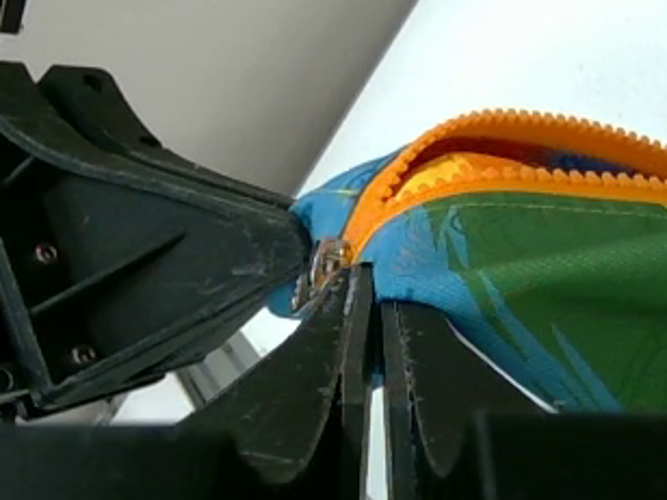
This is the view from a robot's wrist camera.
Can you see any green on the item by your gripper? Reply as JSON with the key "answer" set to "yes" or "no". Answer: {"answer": "yes"}
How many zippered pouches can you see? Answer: I can see one zippered pouch.
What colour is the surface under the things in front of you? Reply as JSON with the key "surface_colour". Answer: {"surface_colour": "white"}
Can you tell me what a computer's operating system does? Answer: It manages the computer's hardware and lets other programs run on it.
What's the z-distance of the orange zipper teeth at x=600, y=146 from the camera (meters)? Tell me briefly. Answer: Looks like 0.177 m.
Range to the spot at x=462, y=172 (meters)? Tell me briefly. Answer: That's 0.162 m.
